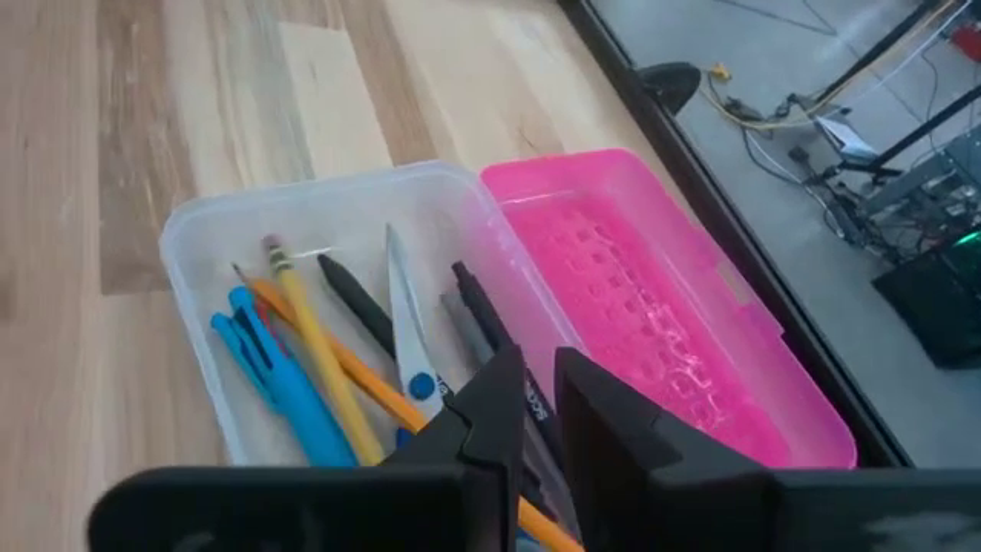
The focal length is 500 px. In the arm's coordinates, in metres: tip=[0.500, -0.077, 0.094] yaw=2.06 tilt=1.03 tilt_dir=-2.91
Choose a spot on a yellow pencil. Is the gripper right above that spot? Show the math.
Yellow pencil: pixel (362, 439)
Where the gripper would land: (409, 475)
Offset right in the image ≈ -0.023 m
Offset up in the image ≈ 0.004 m
Image right, in the arm's axes = (cos(yaw), sin(yaw)) = (cos(2.06), sin(2.06)) = (-0.470, 0.883)
Image up, in the arm's axes = (-sin(yaw), cos(yaw)) = (-0.883, -0.470)
Move = offset right * image right + offset up * image up = -0.023 * (-0.470, 0.883) + 0.004 * (-0.883, -0.470) = (0.007, -0.022) m
Goal = tip + move = (0.500, -0.077) + (0.007, -0.022) = (0.507, -0.099) m
Distance to move = sqrt(0.007^2 + (-0.022)^2) = 0.023 m
Lined up (within 0.02 m)? 0.023 >= 0.02, so no
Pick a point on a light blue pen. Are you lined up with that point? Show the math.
Light blue pen: pixel (270, 367)
Where the gripper would land: (409, 475)
Offset right in the image ≈ -0.058 m
Offset up in the image ≈ 0.030 m
Image right, in the arm's axes = (cos(yaw), sin(yaw)) = (cos(2.06), sin(2.06)) = (-0.470, 0.883)
Image up, in the arm's axes = (-sin(yaw), cos(yaw)) = (-0.883, -0.470)
Move = offset right * image right + offset up * image up = -0.058 * (-0.470, 0.883) + 0.030 * (-0.883, -0.470) = (0.001, -0.065) m
Goal = tip + move = (0.500, -0.077) + (0.001, -0.065) = (0.501, -0.142) m
Distance to move = sqrt(0.001^2 + (-0.065)^2) = 0.065 m
Lined up (within 0.02 m)? 0.065 >= 0.02, so no
